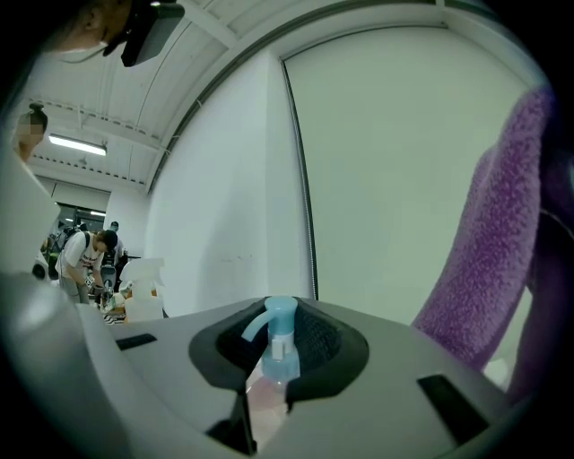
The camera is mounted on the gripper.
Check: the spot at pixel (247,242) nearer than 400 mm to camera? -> yes
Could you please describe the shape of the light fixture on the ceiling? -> Long and rectangular
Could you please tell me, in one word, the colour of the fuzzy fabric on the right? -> Purple
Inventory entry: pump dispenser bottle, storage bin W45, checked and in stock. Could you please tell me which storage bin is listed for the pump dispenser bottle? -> The pump dispenser bottle is listed in storage bin W45.
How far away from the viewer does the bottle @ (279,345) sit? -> 87 mm
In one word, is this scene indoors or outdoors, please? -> Indoors
